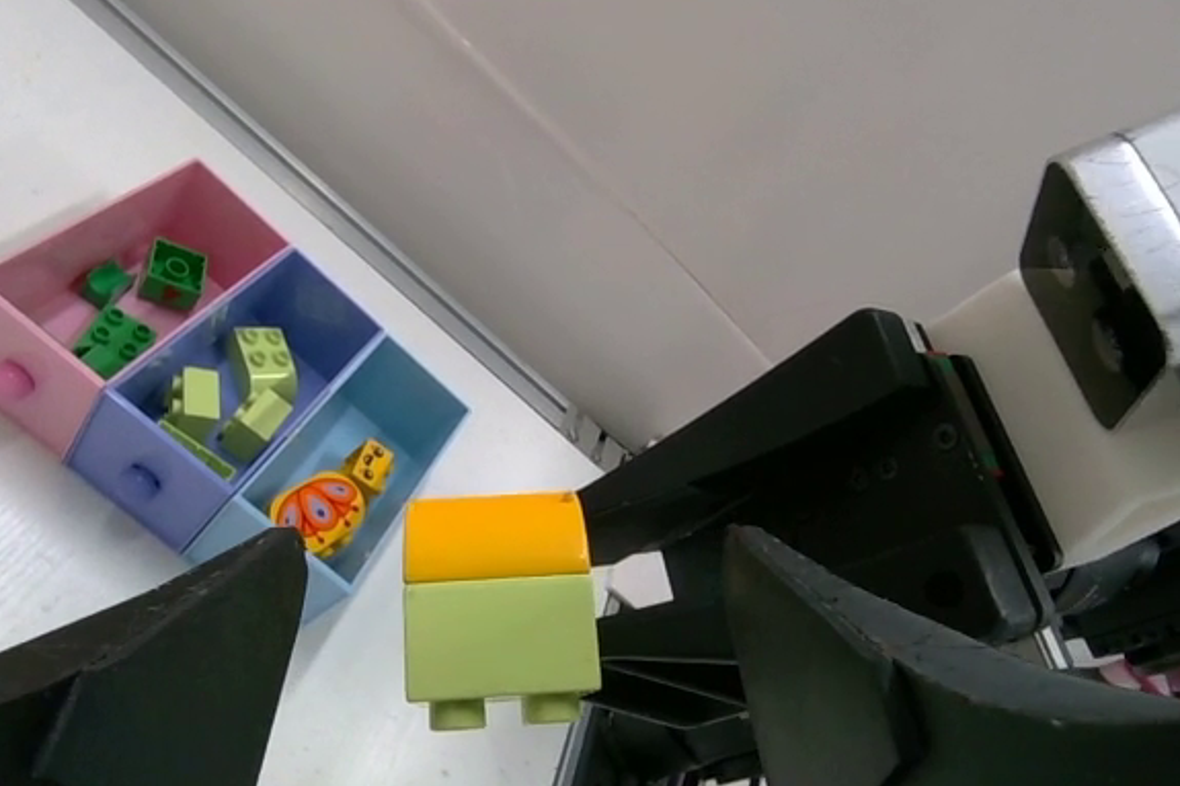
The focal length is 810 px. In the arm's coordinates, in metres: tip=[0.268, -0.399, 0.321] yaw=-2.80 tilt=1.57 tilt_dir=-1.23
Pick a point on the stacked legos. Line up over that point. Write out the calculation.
Stacked legos: at (501, 590)
Spot straight below the gripper: (508, 544)
Gap right in the picture ≈ -0.007 m
Gap up in the picture ≈ -0.016 m
Picture right, in the arm's axes = (cos(yaw), sin(yaw)) = (cos(-2.80), sin(-2.80)) = (-0.942, -0.335)
Picture up, in the arm's axes = (-sin(yaw), cos(yaw)) = (0.335, -0.942)
Move = gap right × picture right + gap up × picture up = -0.007 × (-0.942, -0.335) + (-0.016) × (0.335, -0.942) = (0.001, 0.017) m
Goal = tip + move = (0.268, -0.399) + (0.001, 0.017) = (0.269, -0.382) m
Length of the move = √(0.001² + 0.017²) = 0.017 m
Lined up before the move (within 0.02 m)? 0.017 < 0.02, so yes
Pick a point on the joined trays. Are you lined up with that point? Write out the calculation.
Joined trays: at (134, 464)
Spot straight below the gripper: (508, 544)
Gap right in the picture ≈ -0.042 m
Gap up in the picture ≈ 0.162 m
Picture right, in the arm's axes = (cos(yaw), sin(yaw)) = (cos(-2.80), sin(-2.80)) = (-0.942, -0.335)
Picture up, in the arm's axes = (-sin(yaw), cos(yaw)) = (0.335, -0.942)
Move = gap right × picture right + gap up × picture up = -0.042 × (-0.942, -0.335) + 0.162 × (0.335, -0.942) = (0.094, -0.139) m
Goal = tip + move = (0.268, -0.399) + (0.094, -0.139) = (0.362, -0.538) m
Length of the move = √(0.094² + (-0.139)²) = 0.168 m
Lined up (within 0.02 m)? 0.168 ≥ 0.02, so no
